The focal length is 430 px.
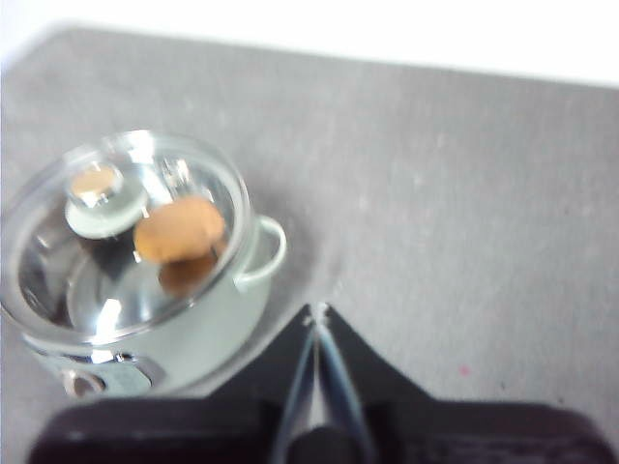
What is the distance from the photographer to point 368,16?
726 millimetres

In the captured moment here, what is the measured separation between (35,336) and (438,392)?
356 millimetres

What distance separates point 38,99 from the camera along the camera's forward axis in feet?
2.517

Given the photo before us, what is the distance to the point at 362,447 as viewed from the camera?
7.4 cm

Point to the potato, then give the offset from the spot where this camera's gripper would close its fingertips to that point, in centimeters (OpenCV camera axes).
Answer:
(179, 229), offset (-13.9, -2.7, 30.6)

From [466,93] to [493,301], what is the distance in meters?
0.371

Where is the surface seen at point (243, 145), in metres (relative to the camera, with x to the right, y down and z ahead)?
(-0.112, -0.130, 0.663)

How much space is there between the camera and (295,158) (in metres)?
0.639

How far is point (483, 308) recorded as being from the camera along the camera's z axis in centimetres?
47.2

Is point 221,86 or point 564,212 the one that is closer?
point 564,212

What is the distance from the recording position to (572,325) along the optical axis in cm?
45.3

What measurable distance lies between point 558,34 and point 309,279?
1.734 ft

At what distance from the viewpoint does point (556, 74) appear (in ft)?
2.301

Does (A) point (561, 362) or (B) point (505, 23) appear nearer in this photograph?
(A) point (561, 362)

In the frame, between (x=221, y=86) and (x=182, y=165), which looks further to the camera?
(x=221, y=86)

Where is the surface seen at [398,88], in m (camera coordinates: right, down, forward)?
(0.134, -0.234, 0.717)

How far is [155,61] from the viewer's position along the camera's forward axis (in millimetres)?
814

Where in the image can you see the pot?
(194,334)

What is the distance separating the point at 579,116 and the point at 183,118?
0.607 meters
